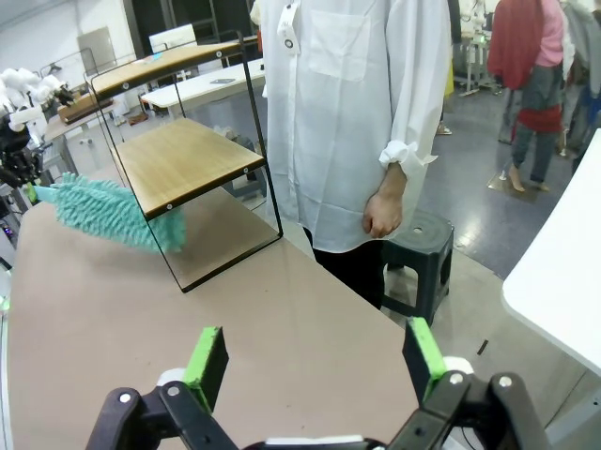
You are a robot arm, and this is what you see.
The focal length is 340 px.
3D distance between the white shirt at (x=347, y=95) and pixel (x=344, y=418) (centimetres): 54.1
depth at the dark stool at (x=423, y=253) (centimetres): 115.0
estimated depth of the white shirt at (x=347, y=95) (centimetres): 60.1
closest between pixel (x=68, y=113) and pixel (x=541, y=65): pixel (x=541, y=65)
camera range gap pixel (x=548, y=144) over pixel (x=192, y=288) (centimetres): 128.9
